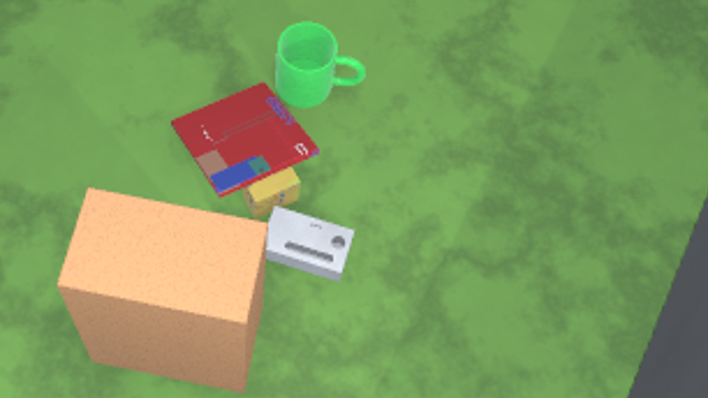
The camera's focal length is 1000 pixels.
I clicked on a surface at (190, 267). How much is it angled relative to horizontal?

about 0 deg

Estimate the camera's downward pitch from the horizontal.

about 65 deg

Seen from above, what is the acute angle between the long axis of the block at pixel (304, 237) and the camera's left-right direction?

about 16 deg

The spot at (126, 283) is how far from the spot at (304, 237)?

about 30 cm

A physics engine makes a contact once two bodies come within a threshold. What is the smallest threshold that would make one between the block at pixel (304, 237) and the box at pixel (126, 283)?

about 6 cm

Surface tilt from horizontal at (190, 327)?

about 90 deg

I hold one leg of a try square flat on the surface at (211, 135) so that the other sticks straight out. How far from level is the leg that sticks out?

about 68 deg

